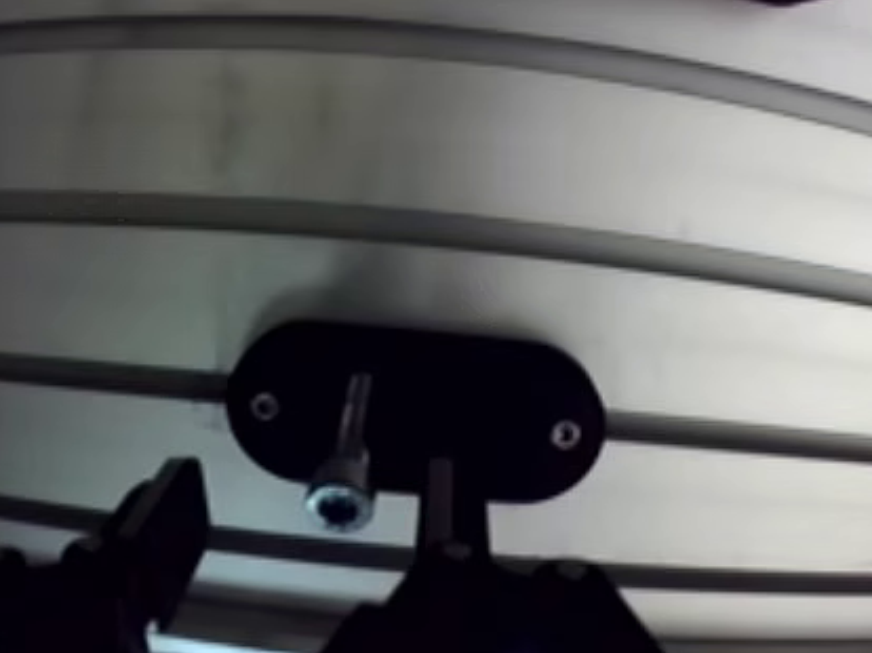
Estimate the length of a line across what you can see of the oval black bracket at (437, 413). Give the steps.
Physical size ≈ 10.3 cm
Endpoints: (228, 395), (604, 429)
Apparent size = √((604 − 228)² + (429 − 395)²) = 378 px
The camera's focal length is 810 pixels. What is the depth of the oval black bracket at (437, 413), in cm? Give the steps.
Distance = focal length × physical size ÷ apparent size = 810 × 10.3 ÷ 378 = 22.1 cm
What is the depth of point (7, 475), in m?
0.235
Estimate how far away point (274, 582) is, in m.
0.248
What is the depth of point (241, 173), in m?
0.204
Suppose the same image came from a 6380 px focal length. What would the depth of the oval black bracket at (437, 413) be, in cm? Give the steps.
Distance = focal length × physical size ÷ apparent size = 6380 × 10.3 ÷ 378 = 173.8 cm
